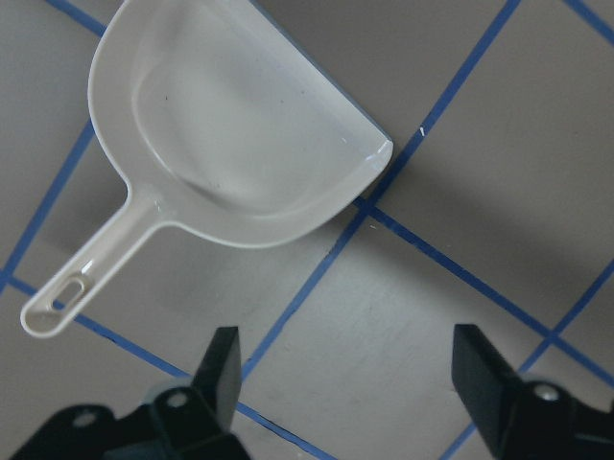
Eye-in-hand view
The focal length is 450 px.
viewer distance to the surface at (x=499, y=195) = 0.40 meters
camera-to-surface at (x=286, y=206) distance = 0.39 meters
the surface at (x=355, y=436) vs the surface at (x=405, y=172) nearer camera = the surface at (x=405, y=172)
